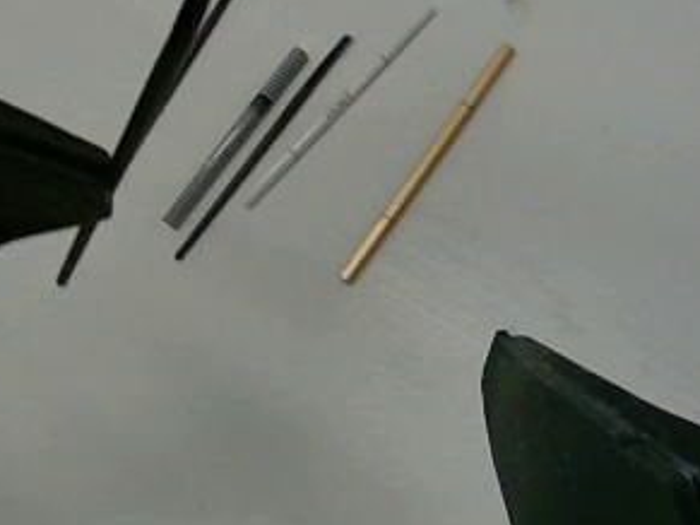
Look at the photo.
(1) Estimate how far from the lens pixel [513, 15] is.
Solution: 52.1 cm
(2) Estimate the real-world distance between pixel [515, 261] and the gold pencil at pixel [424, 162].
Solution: 7.2 cm
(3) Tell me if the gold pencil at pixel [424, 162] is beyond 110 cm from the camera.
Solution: Nope
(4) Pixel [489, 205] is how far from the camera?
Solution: 49.0 cm
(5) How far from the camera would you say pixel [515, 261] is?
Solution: 47.6 cm
